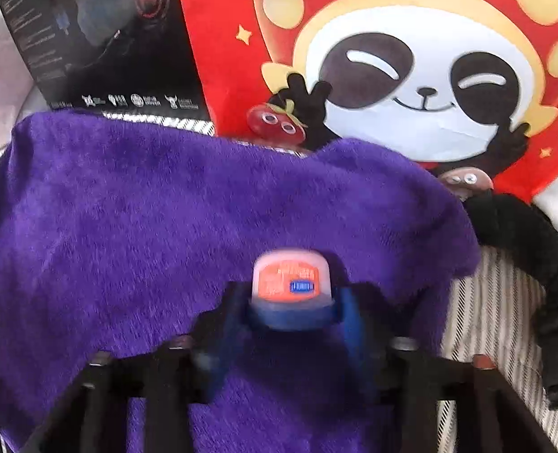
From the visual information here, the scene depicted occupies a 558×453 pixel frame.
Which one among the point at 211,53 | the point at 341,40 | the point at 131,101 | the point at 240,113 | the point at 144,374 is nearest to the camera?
the point at 144,374

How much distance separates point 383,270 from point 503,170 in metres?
0.098

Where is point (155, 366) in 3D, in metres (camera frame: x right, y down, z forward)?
(-0.036, 0.040, 0.066)

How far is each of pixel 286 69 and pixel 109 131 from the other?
0.111 m

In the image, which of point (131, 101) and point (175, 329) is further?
point (131, 101)

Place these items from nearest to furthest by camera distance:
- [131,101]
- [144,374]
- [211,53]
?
[144,374] < [211,53] < [131,101]

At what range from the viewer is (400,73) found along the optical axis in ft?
0.306

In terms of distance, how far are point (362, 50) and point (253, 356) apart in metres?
0.138

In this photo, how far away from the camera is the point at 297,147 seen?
0.148 metres

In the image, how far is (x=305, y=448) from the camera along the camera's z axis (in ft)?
0.305

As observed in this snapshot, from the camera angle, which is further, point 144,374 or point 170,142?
point 170,142

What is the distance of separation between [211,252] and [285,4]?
0.118 m

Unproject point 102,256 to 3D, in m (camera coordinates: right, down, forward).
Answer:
(-0.102, 0.018, 0.135)

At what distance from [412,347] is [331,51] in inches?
4.47

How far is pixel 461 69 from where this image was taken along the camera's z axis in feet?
0.265

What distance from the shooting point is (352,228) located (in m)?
0.118

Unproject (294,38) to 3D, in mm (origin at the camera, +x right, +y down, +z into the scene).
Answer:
(5, -78, 95)

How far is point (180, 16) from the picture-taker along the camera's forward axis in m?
0.109

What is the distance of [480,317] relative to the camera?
0.120 meters

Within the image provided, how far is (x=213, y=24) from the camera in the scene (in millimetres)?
100

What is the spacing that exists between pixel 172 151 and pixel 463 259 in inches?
5.69

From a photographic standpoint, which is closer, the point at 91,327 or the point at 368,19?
the point at 368,19

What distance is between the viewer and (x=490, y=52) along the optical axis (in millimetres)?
68
